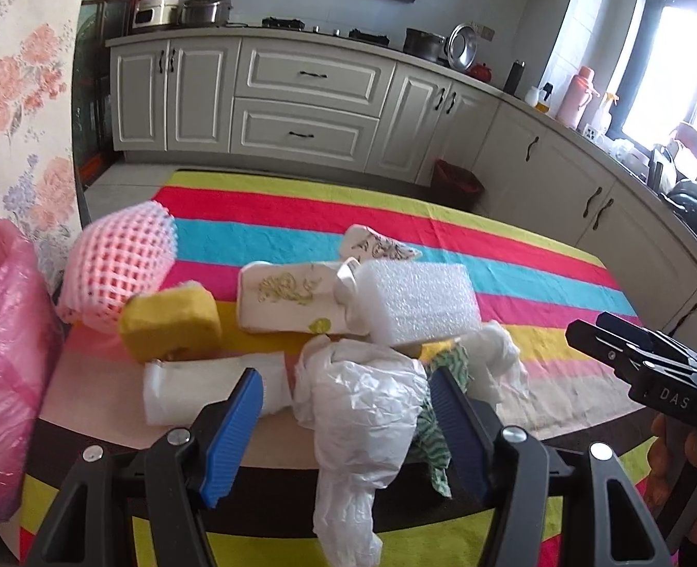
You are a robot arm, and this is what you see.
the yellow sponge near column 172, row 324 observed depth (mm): 166
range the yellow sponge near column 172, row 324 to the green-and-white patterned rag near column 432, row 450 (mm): 174
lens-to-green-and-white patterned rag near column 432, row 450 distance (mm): 170
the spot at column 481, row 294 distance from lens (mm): 331
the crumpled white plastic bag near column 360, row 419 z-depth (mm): 139
